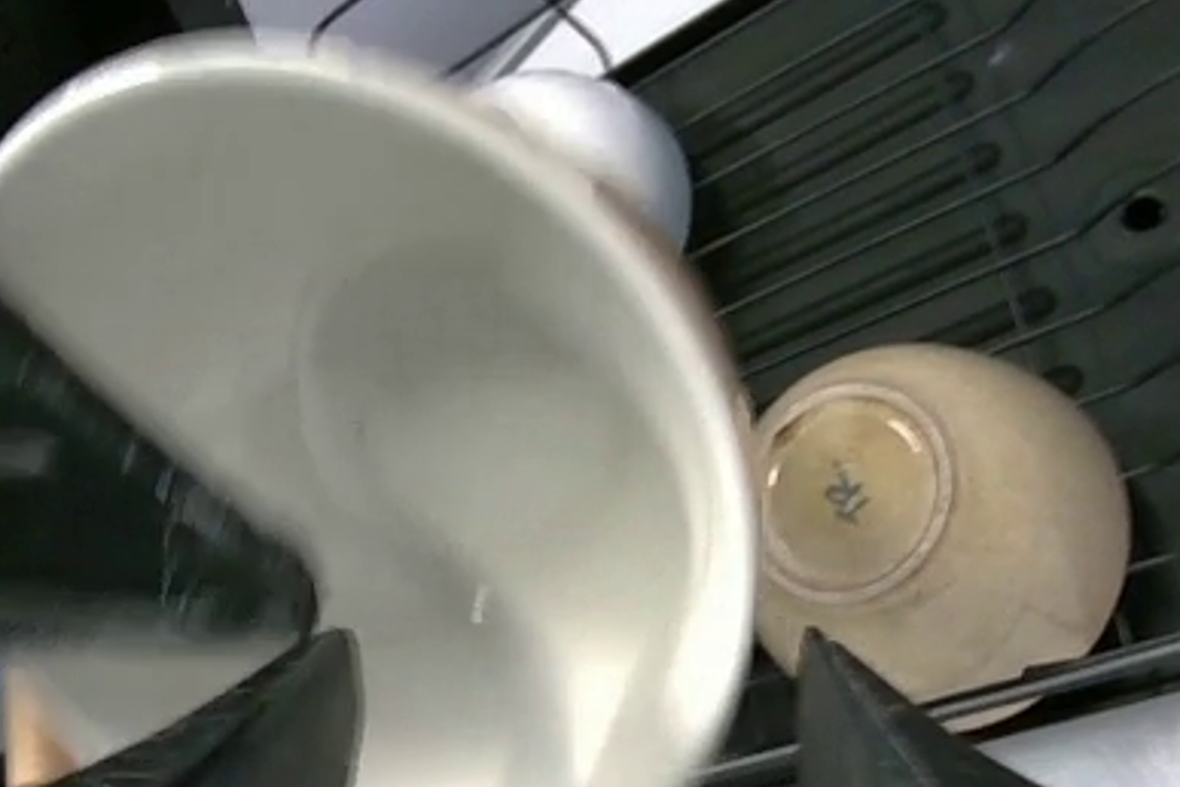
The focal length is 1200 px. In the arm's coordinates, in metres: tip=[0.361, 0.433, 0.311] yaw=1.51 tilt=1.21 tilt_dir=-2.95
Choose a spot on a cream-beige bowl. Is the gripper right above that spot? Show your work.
Cream-beige bowl: pixel (946, 529)
Where the gripper would land: (643, 677)
Offset right in the picture ≈ -0.008 m (measured in the arm's xy plane; from this camera angle, the point appears right of the landing spot)
Offset up in the picture ≈ 0.055 m
Picture right, in the arm's axes = (cos(yaw), sin(yaw)) = (cos(1.51), sin(1.51)) = (0.061, 0.998)
Picture up, in the arm's axes = (-sin(yaw), cos(yaw)) = (-0.998, 0.061)
Move = offset right × picture right + offset up × picture up = -0.008 × (0.061, 0.998) + 0.055 × (-0.998, 0.061) = (-0.055, -0.005) m
New position = tip + move = (0.361, 0.433) + (-0.055, -0.005) = (0.306, 0.428) m
Length of the move = √((-0.055)² + (-0.005)²) = 0.055 m
Lined up (within 0.02 m)? 0.055 ≥ 0.02, so no
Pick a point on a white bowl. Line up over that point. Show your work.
White bowl: pixel (370, 309)
Where the gripper would land: (643, 677)
Offset right in the picture ≈ -0.027 m
Offset up in the picture ≈ 0.049 m
Picture right, in the arm's axes = (cos(yaw), sin(yaw)) = (cos(1.51), sin(1.51)) = (0.061, 0.998)
Picture up, in the arm's axes = (-sin(yaw), cos(yaw)) = (-0.998, 0.061)
Move = offset right × picture right + offset up × picture up = -0.027 × (0.061, 0.998) + 0.049 × (-0.998, 0.061) = (-0.051, -0.024) m
New position = tip + move = (0.361, 0.433) + (-0.051, -0.024) = (0.310, 0.409) m
Length of the move = √((-0.051)² + (-0.024)²) = 0.056 m
Lined up already (within 0.02 m)? 0.056 ≥ 0.02, so no
